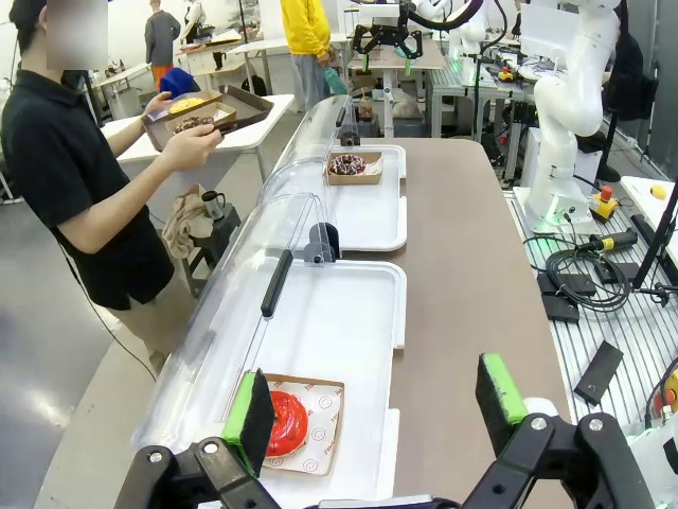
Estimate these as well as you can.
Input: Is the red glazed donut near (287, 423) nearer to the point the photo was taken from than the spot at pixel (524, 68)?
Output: Yes
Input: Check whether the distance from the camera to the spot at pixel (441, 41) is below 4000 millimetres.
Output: Yes
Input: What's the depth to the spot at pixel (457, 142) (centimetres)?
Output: 108.9 centimetres
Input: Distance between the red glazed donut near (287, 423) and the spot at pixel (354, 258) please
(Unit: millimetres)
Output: 355 millimetres
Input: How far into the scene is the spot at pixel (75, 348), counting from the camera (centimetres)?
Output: 171.8 centimetres
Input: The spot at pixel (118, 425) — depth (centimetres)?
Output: 136.4 centimetres
